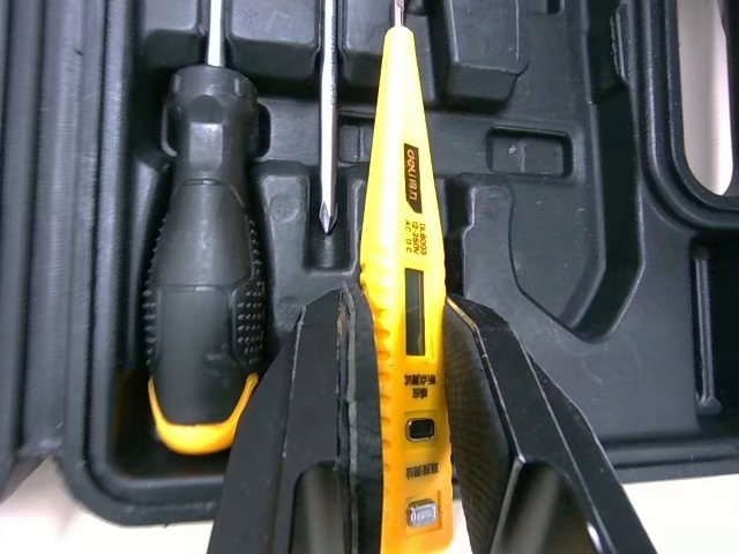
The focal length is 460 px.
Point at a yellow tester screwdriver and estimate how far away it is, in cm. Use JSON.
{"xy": [408, 260], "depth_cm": 9.4}
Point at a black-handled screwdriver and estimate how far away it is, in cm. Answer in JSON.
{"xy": [203, 301], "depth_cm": 8.8}
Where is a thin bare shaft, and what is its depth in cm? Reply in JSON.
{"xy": [328, 126], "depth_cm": 10.8}
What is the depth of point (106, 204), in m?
0.089
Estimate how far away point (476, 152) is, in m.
0.120
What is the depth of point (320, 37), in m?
0.105
